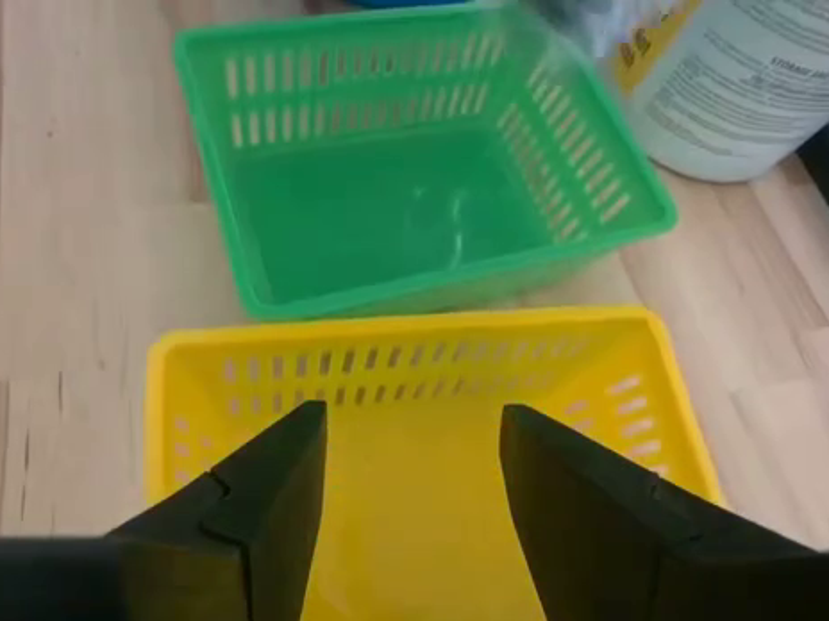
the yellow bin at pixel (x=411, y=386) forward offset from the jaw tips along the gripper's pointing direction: 8 centimeters
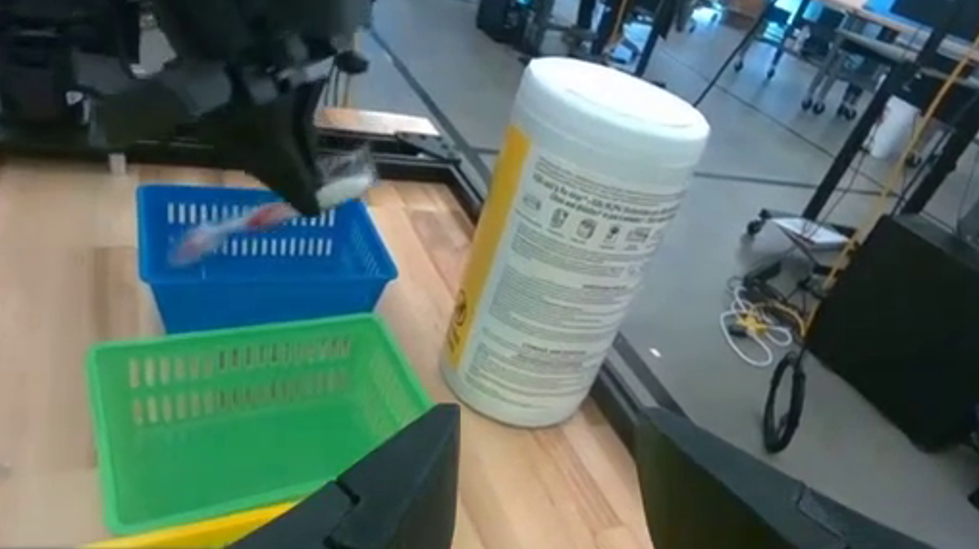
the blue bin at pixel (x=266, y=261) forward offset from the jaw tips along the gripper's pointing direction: 37 centimeters
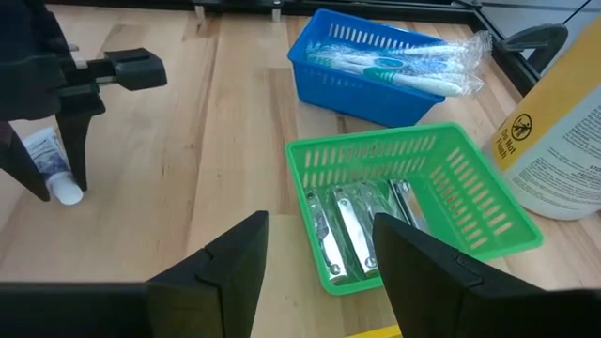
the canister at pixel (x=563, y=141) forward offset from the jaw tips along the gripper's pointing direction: 12 centimeters
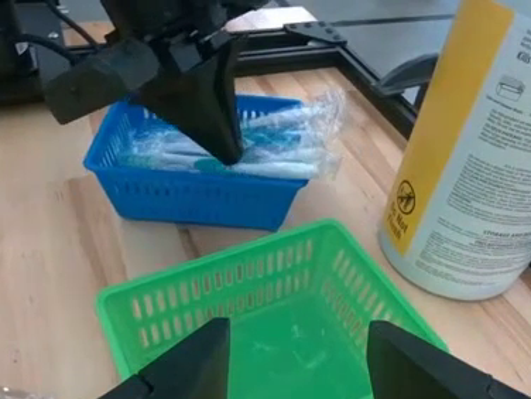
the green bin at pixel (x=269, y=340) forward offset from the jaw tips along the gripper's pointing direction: 16 centimeters
